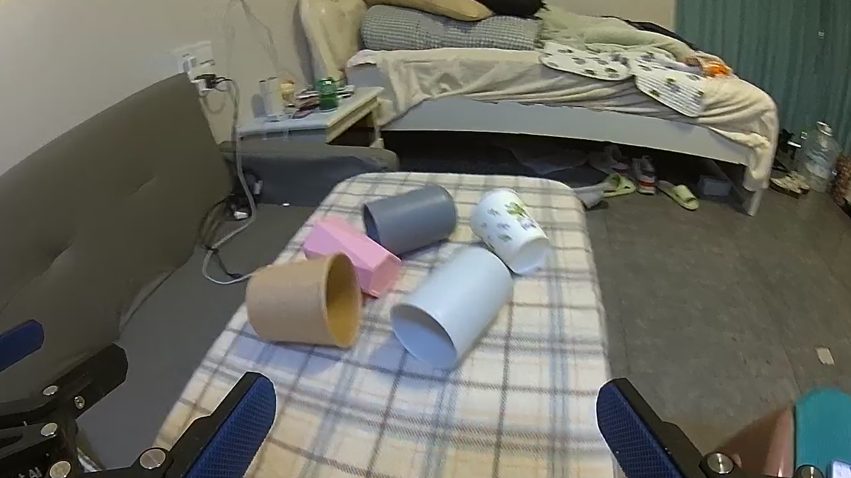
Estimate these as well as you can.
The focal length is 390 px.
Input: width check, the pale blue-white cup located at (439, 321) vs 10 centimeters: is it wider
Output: No.
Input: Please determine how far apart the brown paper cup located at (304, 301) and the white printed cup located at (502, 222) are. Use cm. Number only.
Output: 22.4
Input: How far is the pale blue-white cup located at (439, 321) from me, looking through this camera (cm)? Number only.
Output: 29.1
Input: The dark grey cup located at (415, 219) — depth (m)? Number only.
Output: 0.441
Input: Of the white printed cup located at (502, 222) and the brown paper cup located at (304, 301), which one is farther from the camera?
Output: white printed cup
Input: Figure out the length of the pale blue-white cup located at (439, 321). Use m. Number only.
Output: 0.117
